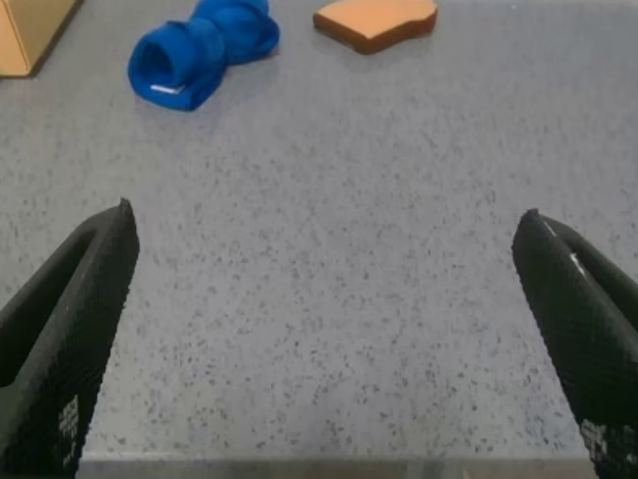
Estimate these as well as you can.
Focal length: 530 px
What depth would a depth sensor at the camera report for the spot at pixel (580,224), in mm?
approximately 378 millimetres
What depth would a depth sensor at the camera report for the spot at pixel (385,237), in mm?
approximately 358 millimetres
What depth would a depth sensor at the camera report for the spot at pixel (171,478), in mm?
approximately 252 millimetres
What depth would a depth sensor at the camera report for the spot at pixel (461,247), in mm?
approximately 355 millimetres
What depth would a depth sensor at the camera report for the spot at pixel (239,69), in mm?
approximately 506 millimetres
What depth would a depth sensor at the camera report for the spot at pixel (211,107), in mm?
approximately 457 millimetres
